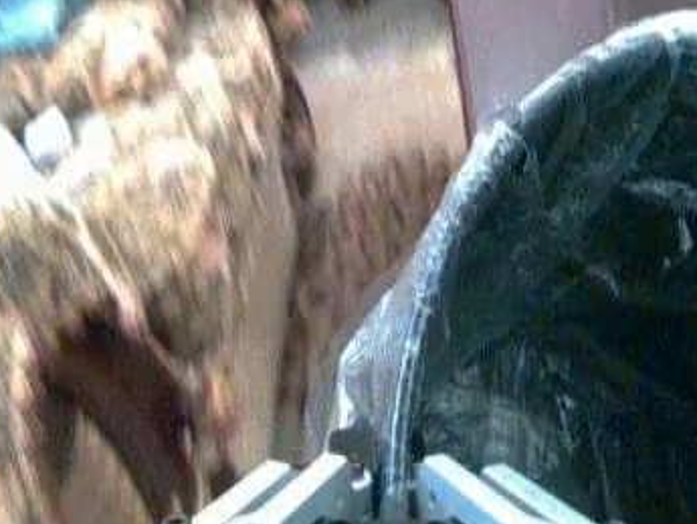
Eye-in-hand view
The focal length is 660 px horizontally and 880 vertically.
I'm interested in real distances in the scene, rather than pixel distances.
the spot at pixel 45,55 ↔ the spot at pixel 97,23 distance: 3.6 inches.
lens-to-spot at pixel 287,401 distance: 46.8 inches.
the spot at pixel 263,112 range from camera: 41.1 inches.
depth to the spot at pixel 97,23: 40.9 inches.
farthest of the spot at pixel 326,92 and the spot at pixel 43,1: The spot at pixel 326,92.
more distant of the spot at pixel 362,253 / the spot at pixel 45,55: The spot at pixel 362,253.
